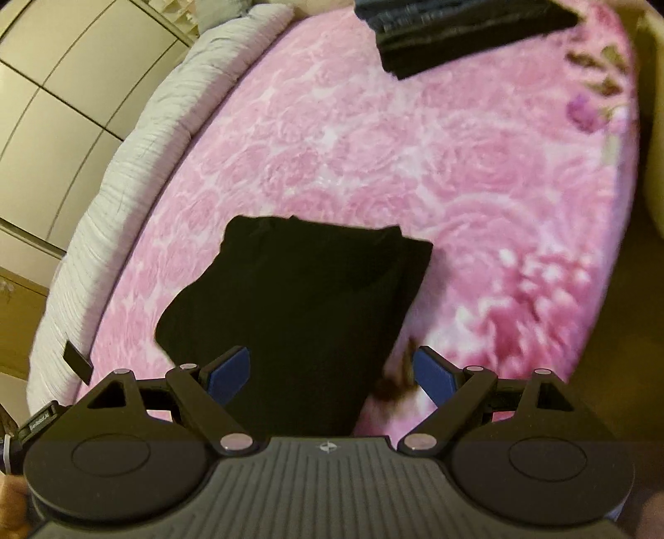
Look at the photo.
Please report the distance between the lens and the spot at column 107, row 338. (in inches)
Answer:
It's roughly 25.9 inches from the lens.
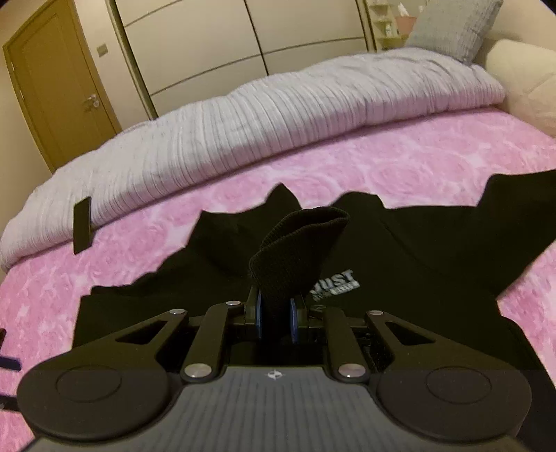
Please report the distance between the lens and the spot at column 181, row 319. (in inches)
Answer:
It's roughly 3.3 inches from the lens.
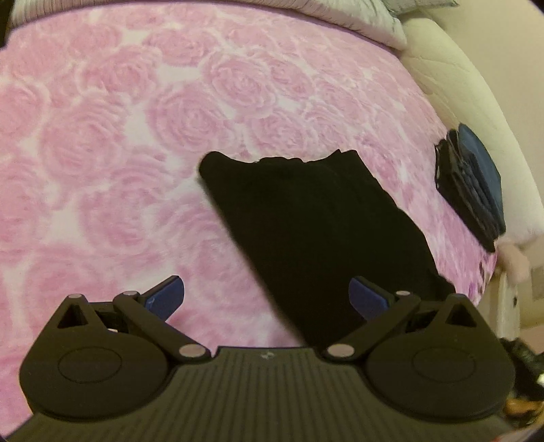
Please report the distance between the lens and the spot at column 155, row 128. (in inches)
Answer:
It's roughly 11.2 inches from the lens.
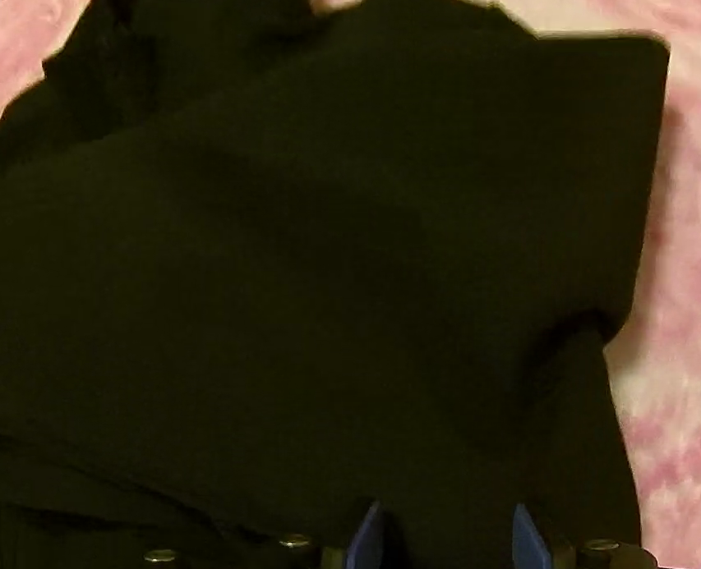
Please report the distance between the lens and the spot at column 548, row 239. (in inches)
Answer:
It's roughly 6.5 inches from the lens.
